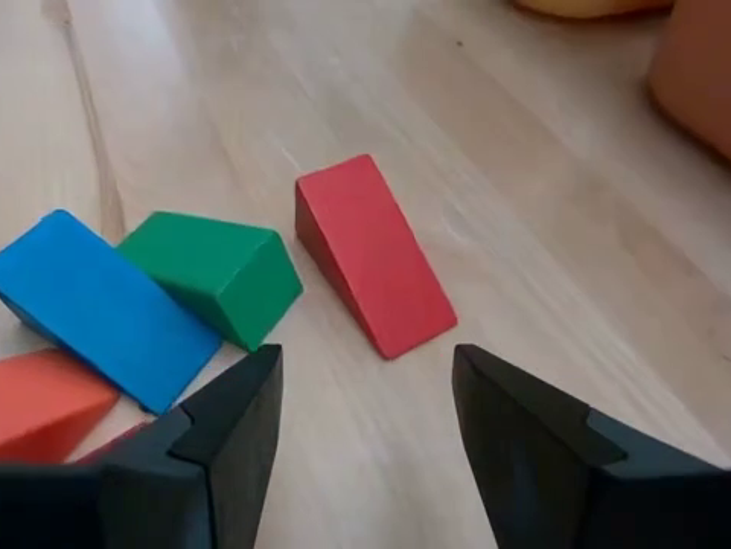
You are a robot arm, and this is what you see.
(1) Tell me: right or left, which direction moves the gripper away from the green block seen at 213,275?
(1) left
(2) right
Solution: (2)
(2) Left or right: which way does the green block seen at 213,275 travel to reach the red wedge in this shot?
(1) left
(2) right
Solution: (2)
